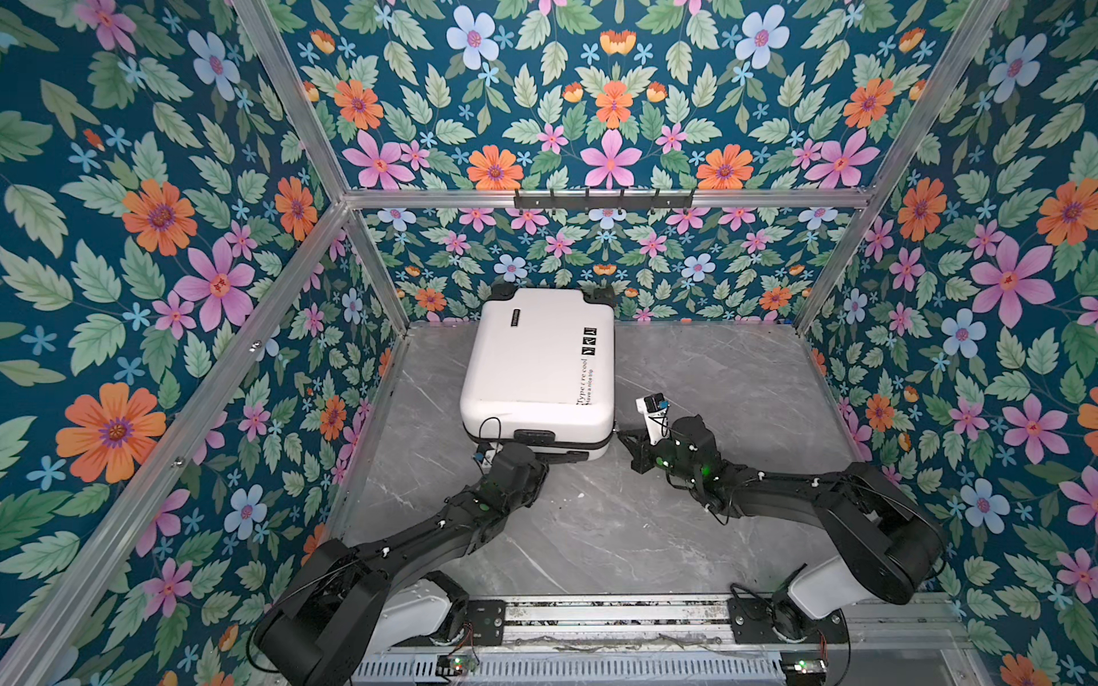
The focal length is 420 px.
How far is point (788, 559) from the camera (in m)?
0.828
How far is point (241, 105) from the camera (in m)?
0.690
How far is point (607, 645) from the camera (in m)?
0.731
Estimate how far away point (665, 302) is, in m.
1.207
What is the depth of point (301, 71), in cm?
76.4
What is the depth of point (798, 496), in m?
0.529
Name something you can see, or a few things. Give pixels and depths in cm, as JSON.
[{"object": "black hook rack", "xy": [551, 202], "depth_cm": 93.6}, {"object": "aluminium frame", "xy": [116, 517], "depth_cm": 49.2}, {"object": "aluminium base rail", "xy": [534, 622], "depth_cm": 76.3}]
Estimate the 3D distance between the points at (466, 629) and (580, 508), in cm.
29.8
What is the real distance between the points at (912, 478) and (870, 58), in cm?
81.2
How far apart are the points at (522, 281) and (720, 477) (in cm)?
72.6
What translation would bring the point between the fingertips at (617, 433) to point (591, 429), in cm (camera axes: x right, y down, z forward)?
-5.7, -1.8, -6.0
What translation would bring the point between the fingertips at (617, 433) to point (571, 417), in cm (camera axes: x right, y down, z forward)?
-9.5, -4.4, -7.9
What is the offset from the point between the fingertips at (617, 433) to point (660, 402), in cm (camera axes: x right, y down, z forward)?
7.0, -7.5, -10.3
